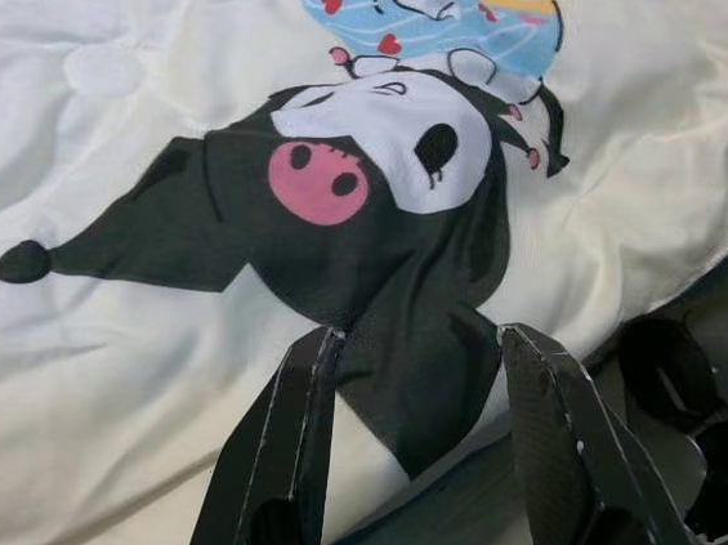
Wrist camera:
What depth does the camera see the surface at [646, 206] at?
289 millimetres
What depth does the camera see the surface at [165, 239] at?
210 millimetres
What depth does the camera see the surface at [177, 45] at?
292 millimetres
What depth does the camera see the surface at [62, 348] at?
191 millimetres
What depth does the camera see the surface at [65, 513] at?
170 millimetres
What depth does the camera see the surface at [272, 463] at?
72 millimetres
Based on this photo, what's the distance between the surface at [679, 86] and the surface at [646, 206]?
109 millimetres
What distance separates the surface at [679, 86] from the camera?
339 millimetres
